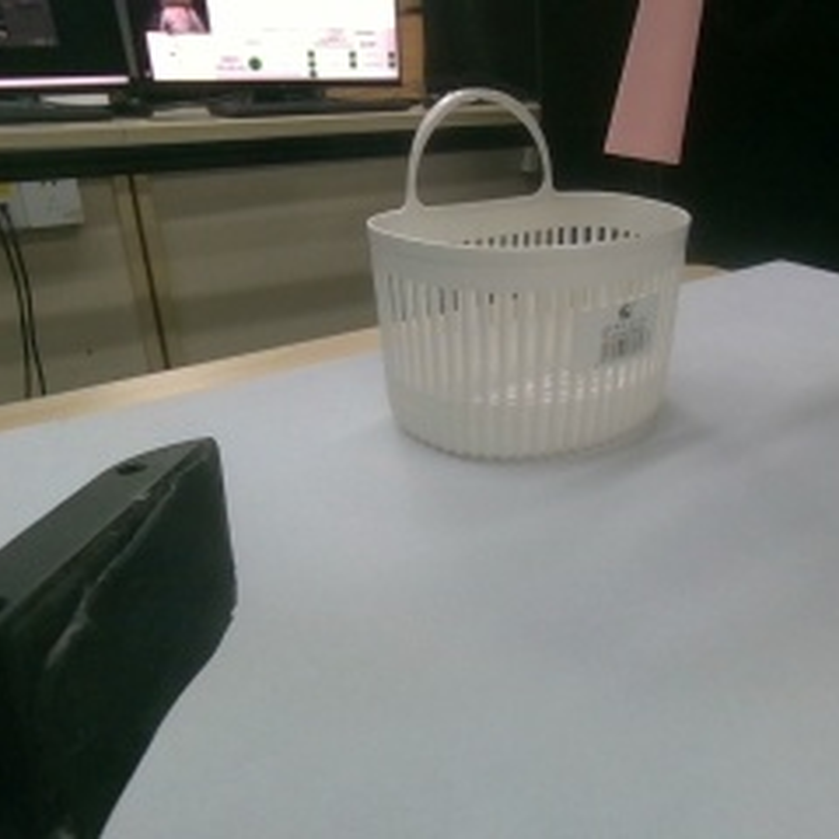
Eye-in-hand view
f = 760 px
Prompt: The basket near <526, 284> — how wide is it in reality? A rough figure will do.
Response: roughly 6 inches

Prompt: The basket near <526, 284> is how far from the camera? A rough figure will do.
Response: roughly 12 inches

